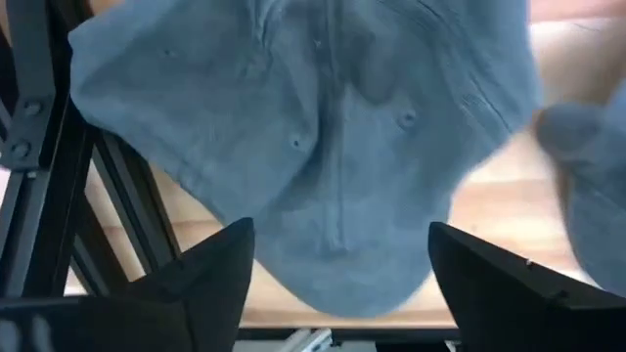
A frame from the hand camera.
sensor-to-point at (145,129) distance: 15 centimeters
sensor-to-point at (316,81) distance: 14 centimeters
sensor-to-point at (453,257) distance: 9 centimeters
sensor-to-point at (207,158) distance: 16 centimeters
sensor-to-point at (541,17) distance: 16 centimeters
